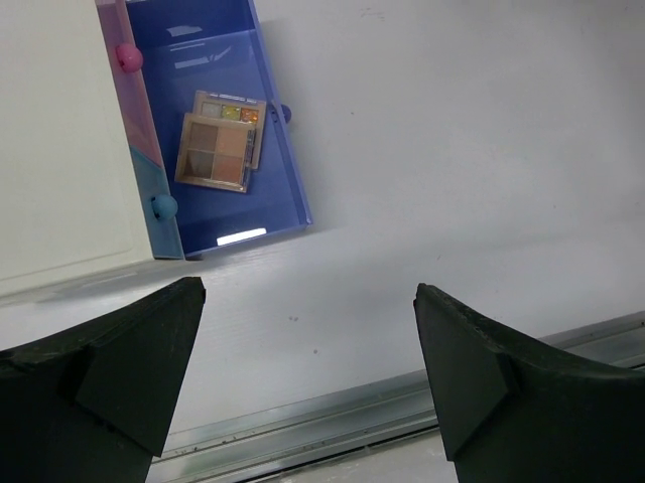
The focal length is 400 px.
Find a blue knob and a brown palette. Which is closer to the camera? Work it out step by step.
Blue knob: pixel (163, 207), depth ≈ 27.3 cm
Brown palette: pixel (215, 153), depth ≈ 37.8 cm
Compare the depths: 27.3 < 37.8
Answer: blue knob
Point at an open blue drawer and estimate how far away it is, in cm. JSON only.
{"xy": [270, 206], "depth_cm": 40.3}
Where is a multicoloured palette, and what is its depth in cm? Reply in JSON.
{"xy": [234, 109], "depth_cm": 39.8}
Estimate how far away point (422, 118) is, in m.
0.43
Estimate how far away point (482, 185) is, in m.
0.43
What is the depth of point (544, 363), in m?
0.07
